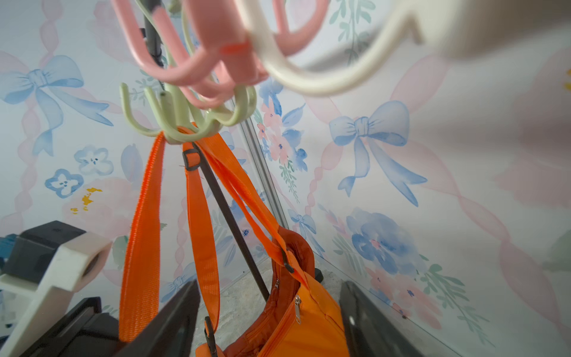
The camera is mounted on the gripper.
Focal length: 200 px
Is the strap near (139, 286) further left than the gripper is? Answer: yep
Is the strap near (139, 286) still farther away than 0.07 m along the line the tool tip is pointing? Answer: nope
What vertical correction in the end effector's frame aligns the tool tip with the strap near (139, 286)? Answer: down: 0.056 m
